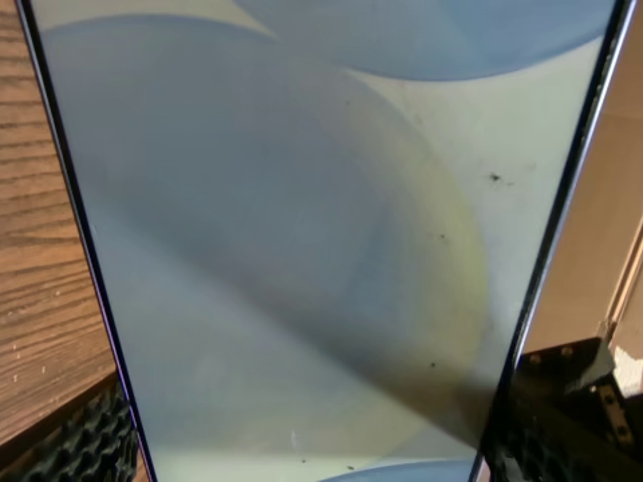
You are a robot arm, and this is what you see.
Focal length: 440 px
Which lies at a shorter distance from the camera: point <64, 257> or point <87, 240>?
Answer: point <87, 240>
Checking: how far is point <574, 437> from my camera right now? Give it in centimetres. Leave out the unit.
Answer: 6.6
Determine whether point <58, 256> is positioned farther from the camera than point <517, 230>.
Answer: Yes
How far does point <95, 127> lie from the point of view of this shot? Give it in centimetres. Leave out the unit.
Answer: 6.1
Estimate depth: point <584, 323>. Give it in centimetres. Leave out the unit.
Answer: 85.0
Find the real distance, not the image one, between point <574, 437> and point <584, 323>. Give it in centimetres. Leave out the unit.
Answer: 92.8
